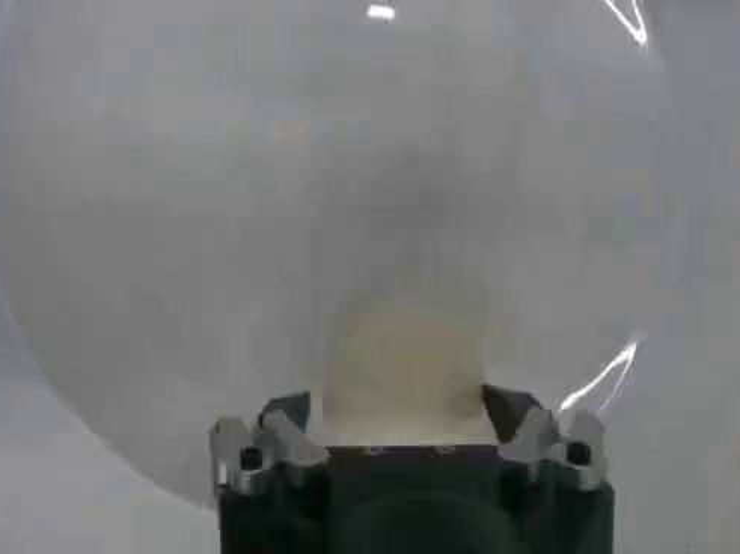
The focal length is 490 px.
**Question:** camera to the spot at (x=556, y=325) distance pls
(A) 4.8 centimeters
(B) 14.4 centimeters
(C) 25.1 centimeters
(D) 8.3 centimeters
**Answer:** (C)

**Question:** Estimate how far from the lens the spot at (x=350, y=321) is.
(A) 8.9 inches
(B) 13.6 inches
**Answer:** (A)

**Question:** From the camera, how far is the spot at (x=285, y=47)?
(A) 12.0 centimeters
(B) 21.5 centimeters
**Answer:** (B)

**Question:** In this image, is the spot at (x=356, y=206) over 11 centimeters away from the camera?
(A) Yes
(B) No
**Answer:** (A)

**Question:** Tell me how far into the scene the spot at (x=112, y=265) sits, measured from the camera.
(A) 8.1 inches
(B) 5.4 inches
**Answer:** (A)

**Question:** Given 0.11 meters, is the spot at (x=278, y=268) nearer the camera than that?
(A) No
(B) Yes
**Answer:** (A)

